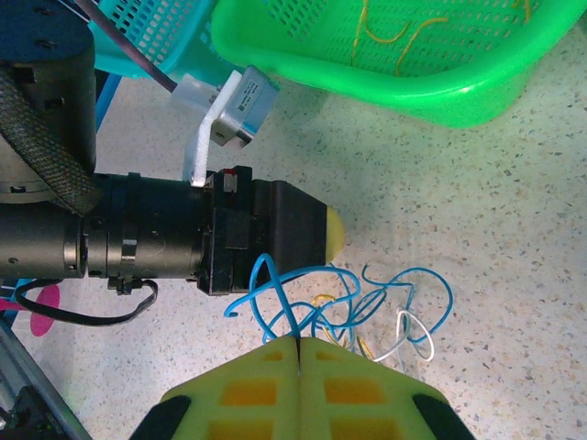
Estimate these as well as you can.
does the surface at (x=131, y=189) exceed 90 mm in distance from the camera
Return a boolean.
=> true
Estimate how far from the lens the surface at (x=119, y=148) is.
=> approx. 534 mm
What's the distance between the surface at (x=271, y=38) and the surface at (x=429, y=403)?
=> approx. 330 mm
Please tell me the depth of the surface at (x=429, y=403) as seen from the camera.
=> approx. 61 mm
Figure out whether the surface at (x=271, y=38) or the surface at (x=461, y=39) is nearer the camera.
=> the surface at (x=461, y=39)
